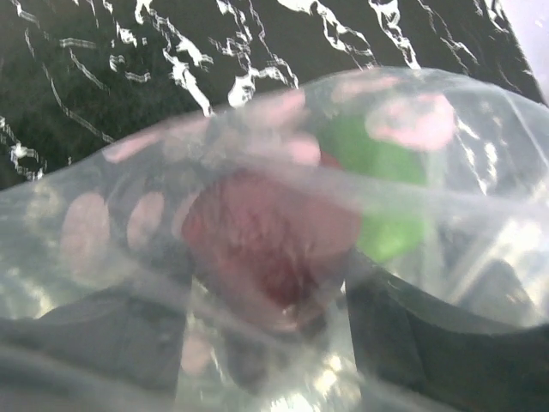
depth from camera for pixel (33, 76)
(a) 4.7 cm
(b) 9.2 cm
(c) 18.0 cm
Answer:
c
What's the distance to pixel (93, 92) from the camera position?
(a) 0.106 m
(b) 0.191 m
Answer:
b
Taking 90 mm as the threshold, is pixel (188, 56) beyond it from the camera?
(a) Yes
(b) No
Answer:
a
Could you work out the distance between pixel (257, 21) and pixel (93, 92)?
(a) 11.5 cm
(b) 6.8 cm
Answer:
a
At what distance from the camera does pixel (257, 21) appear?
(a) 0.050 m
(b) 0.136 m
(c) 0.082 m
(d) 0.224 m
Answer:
d
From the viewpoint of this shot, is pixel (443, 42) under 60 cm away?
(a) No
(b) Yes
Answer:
b
